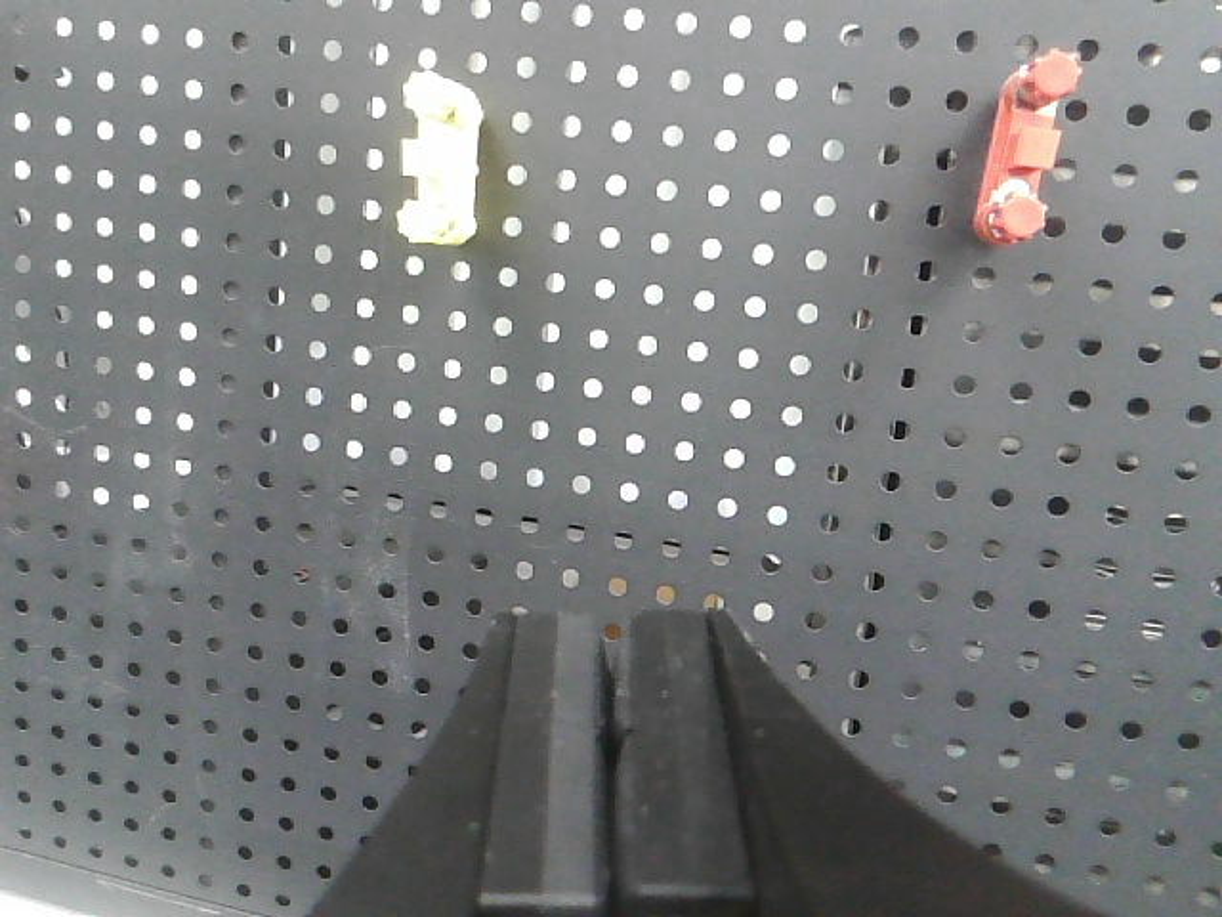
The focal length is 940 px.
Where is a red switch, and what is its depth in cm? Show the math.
Location: (1012, 211)
Endpoints: (1001, 244), (1048, 53)
Size in pixels = sqrt((1048 - 1001)^2 + (244 - 53)^2) = 197 px
Actual size ≈ 5.3 cm
Distance from the camera = focal length * actual size / size in pixels = 940 * 5.3 / 197 = 25.3 cm
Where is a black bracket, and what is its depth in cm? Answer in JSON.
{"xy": [697, 793], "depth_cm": 8.0}
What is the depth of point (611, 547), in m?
0.319
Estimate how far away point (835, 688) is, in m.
0.310
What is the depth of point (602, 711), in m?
0.093
